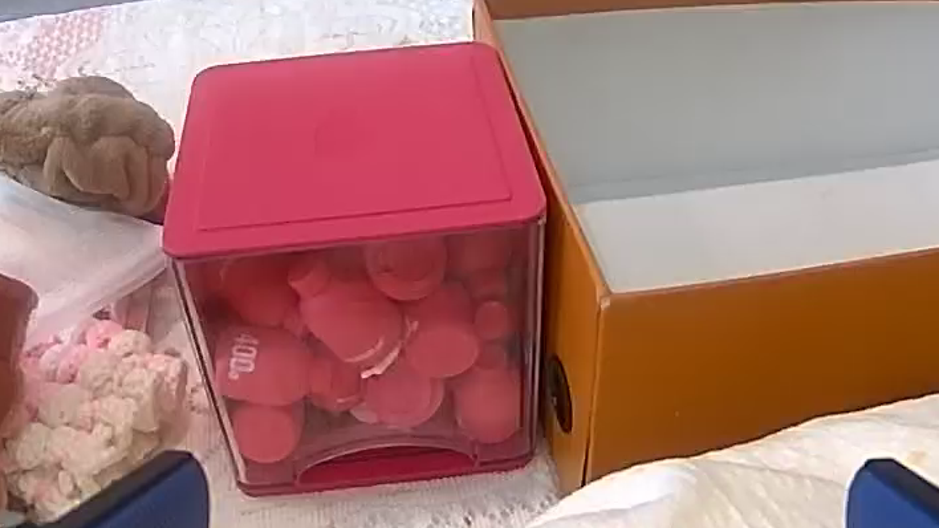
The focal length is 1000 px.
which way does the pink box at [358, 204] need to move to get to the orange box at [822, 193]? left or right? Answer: right
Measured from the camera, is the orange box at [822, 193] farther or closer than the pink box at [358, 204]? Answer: farther
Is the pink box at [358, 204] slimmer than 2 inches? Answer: no
